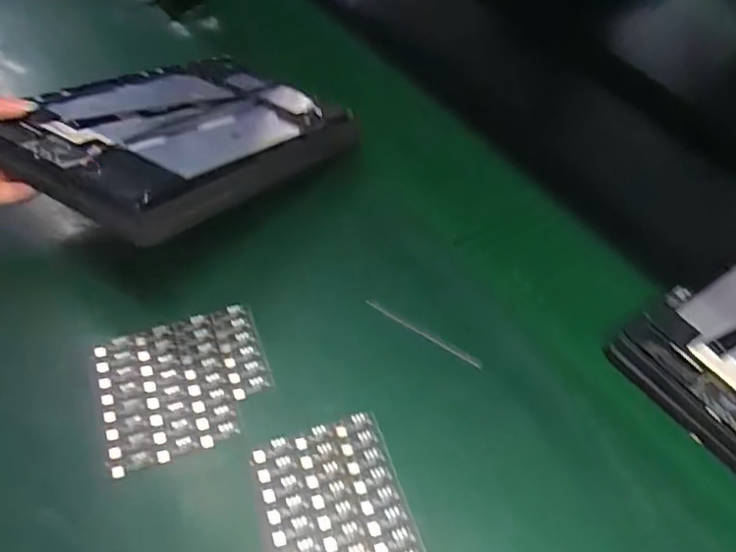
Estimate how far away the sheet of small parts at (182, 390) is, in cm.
39.2
